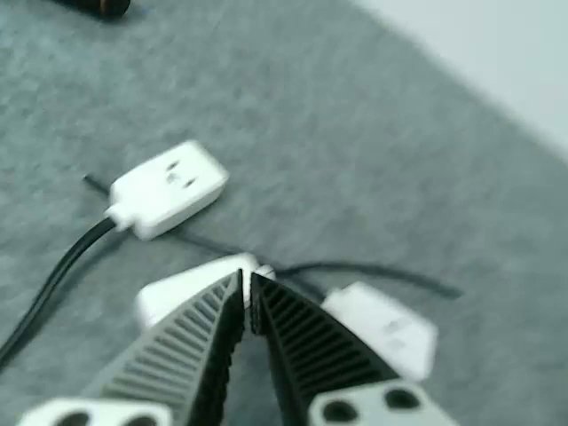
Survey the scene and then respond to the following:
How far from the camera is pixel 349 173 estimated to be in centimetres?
22.0

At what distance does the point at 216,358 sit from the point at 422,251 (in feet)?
0.516

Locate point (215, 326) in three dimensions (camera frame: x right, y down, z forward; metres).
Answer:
(-0.015, 0.029, 0.100)

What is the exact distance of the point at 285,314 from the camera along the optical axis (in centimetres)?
10.4

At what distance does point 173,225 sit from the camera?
16.1 cm

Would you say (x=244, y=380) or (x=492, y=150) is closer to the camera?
(x=244, y=380)

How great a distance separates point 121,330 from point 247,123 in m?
0.113

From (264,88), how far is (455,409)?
0.600 ft

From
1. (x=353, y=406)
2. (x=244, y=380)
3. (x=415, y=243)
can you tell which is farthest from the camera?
(x=415, y=243)

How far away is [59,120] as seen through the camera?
162 mm

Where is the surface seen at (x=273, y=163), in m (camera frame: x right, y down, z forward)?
(-0.001, -0.022, 0.201)

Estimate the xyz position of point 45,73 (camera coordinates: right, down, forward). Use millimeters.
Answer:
(-95, -56, 167)

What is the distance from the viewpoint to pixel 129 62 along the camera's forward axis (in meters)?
0.188

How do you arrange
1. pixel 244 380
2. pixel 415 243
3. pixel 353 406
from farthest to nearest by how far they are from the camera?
pixel 415 243 > pixel 244 380 > pixel 353 406

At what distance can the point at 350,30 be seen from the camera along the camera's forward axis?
274mm

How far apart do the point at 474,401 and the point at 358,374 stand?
0.144 metres

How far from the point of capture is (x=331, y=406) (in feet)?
0.240

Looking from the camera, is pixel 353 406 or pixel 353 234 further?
pixel 353 234

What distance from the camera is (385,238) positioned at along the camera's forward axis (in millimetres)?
211

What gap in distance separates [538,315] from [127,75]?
0.829ft

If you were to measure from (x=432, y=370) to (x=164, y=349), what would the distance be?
144 millimetres

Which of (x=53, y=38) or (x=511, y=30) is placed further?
(x=511, y=30)

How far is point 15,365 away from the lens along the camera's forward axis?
0.126 metres
